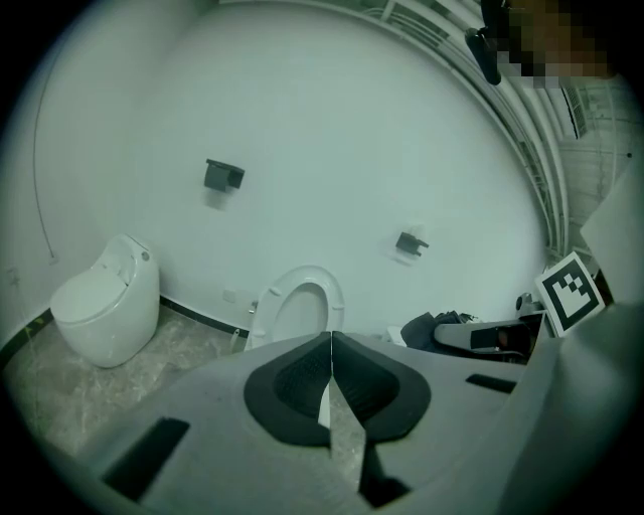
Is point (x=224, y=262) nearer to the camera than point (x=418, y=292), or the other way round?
Point (x=224, y=262) is the nearer one.
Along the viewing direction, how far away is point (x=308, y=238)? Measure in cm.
About 83.8cm.
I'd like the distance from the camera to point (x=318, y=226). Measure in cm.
82.4cm from the camera.
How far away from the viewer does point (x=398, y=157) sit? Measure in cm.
75.2cm, roughly.
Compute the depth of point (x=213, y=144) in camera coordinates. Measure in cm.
59.9cm or so.
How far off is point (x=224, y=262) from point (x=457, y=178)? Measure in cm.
I'd say 165.7cm.
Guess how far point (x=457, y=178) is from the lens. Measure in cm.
Its depth is about 82.4cm.
